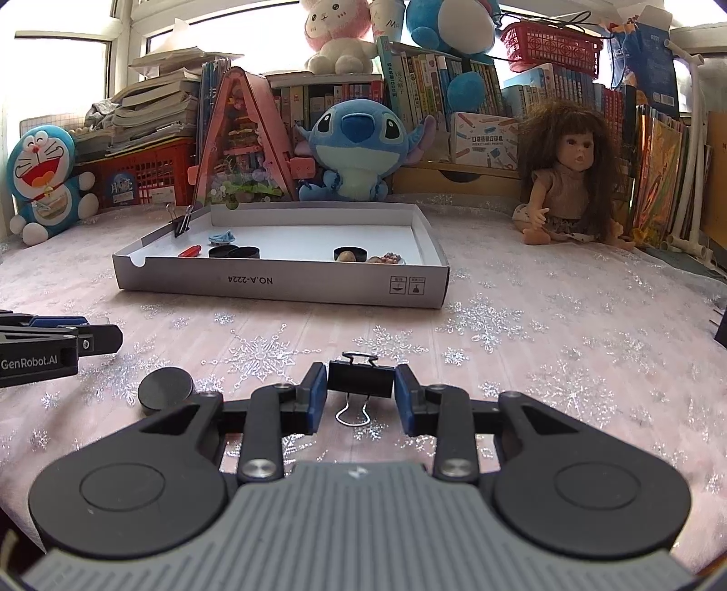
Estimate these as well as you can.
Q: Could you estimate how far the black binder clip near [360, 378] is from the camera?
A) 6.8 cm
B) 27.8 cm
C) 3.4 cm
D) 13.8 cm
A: D) 13.8 cm
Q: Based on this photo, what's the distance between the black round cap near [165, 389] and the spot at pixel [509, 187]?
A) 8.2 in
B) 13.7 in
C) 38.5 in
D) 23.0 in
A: D) 23.0 in
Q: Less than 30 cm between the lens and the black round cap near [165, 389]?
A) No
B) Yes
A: B) Yes
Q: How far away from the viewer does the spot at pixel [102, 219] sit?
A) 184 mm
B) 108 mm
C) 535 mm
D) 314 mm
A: C) 535 mm
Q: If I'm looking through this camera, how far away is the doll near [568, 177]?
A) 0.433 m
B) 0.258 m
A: A) 0.433 m
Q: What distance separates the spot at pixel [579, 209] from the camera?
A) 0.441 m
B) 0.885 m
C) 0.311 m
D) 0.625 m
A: A) 0.441 m
